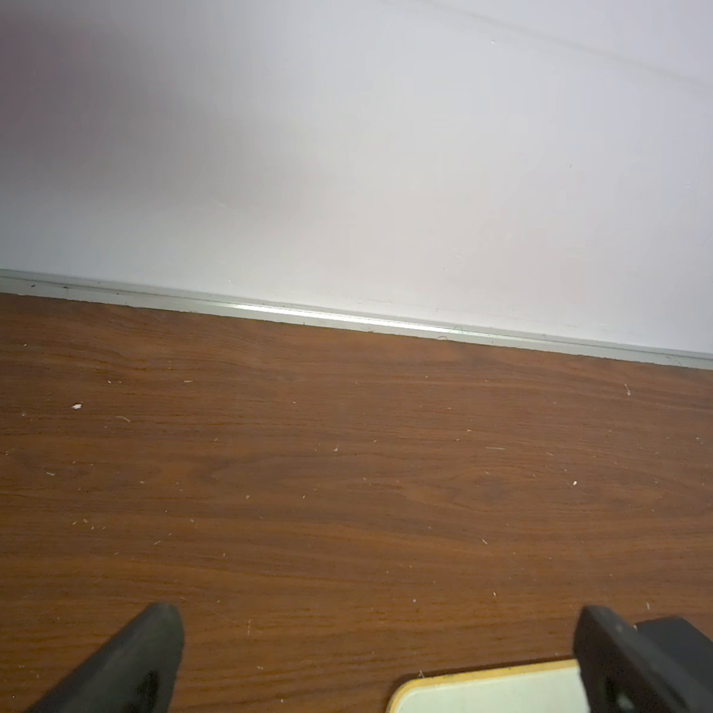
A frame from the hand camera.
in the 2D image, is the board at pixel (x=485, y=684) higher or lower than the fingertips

lower

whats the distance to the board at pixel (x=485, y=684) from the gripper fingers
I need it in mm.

about 252 millimetres

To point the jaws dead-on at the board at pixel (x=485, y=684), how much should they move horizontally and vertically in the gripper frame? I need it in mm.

right by 76 millimetres; down by 218 millimetres

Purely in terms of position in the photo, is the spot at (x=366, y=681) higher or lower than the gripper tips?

lower

